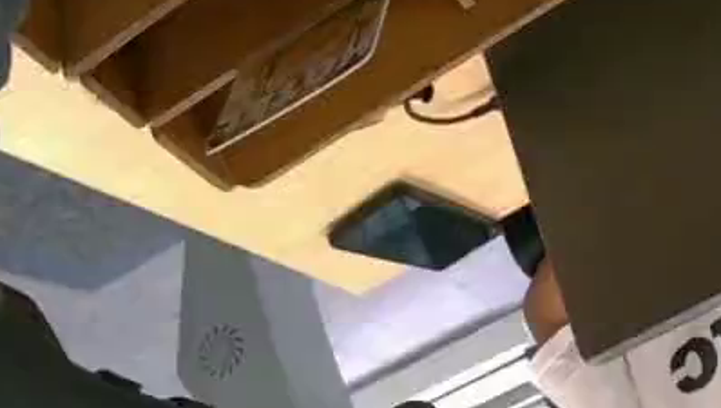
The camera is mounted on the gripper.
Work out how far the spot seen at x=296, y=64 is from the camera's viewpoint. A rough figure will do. approx. 22 cm
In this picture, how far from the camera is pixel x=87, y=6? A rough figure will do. approx. 24 cm
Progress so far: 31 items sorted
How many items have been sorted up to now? 31 items have been sorted.
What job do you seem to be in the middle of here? It may be handling or sorting items around a wooden holder on a table, but the photo doesn't make the exact task clear.
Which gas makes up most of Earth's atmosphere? Nitrogen
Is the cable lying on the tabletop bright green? No, the cable is dark, close to black.
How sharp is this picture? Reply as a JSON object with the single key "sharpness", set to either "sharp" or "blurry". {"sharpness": "blurry"}
